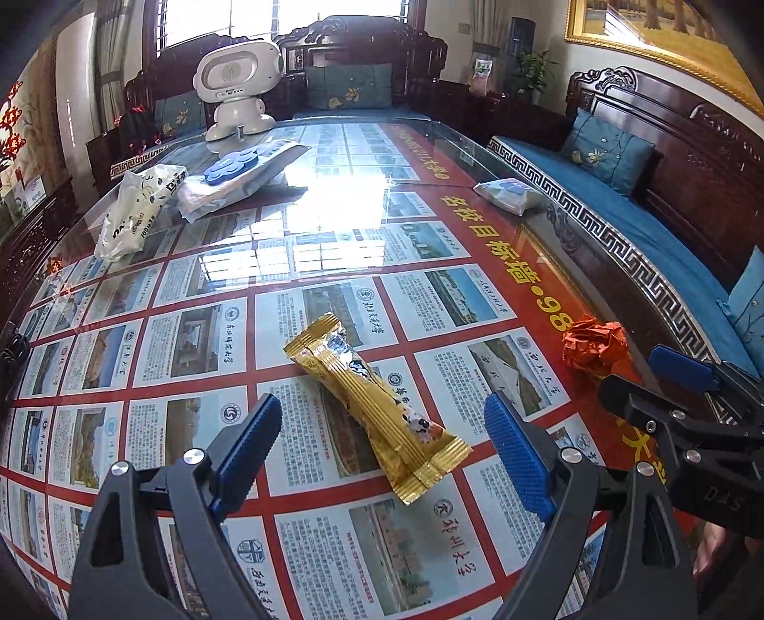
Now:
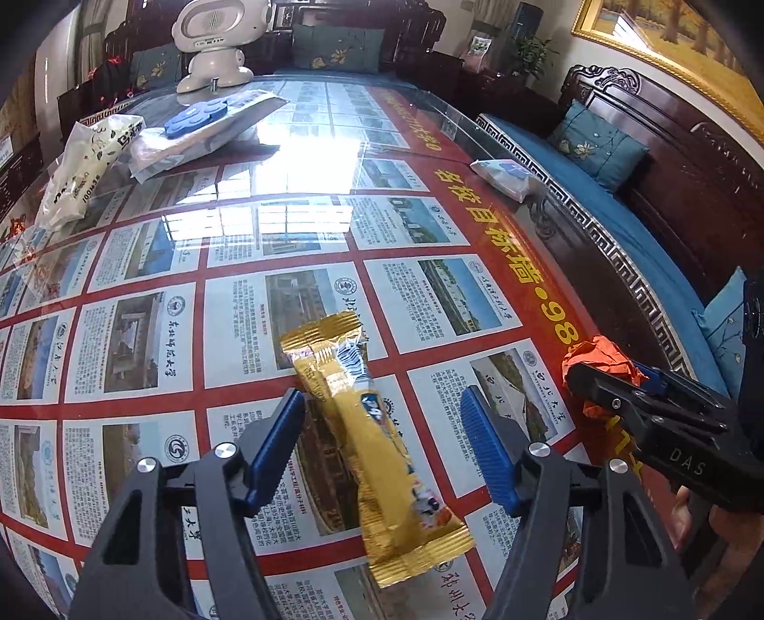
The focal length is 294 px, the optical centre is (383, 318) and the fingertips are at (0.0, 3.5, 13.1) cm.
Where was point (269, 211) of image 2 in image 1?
[302, 242]
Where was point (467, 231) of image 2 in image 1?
[469, 245]
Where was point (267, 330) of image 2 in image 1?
[305, 327]
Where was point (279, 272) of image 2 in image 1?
[313, 287]
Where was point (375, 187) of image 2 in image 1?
[389, 216]
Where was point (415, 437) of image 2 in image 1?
[418, 400]
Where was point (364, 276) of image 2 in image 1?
[380, 286]
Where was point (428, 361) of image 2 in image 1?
[431, 346]
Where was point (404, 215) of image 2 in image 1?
[413, 238]
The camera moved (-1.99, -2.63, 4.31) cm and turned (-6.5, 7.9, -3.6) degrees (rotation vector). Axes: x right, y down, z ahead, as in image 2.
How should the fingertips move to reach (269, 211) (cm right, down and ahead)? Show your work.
Match in image 1: (302, 242)
Lens distortion: too large to triangulate
Depth ≈ 20.4 cm
Right of the camera ≈ -8.8 cm
Down from the camera ≈ -8.2 cm
From the fingertips = (right, down, depth) - fingertips = (-8.8, -8.2, 20.4) - (0.0, 3.5, 13.1) = (-8.8, -11.7, 7.3) cm
Is that point where the fingertips would close? no
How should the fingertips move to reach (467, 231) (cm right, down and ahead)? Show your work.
Match in image 1: (469, 245)
Lens distortion: small
With the camera's turn undone = (469, 245) rotated by (6.5, -7.9, 3.6) degrees = (434, 216)
Disparity in x = 434 - 467 = -33 px
Pixels from centre = 434 - 383 = 51 px
Depth = (focal length · move right - pixels from centre · move ahead) / disparity = (294 · (-1.99) - 51 · 4.31) / (-33) = (-585.06 - 219.81) / (-33) = -804.87 / (-33) = 24.4 cm
Right of the camera ≈ 7.4 cm
Down from the camera ≈ -7.7 cm
From the fingertips = (right, down, depth) - fingertips = (7.4, -7.7, 24.4) - (0.0, 3.5, 13.1) = (7.4, -11.2, 11.3) cm
Is that point where the fingertips would close? no
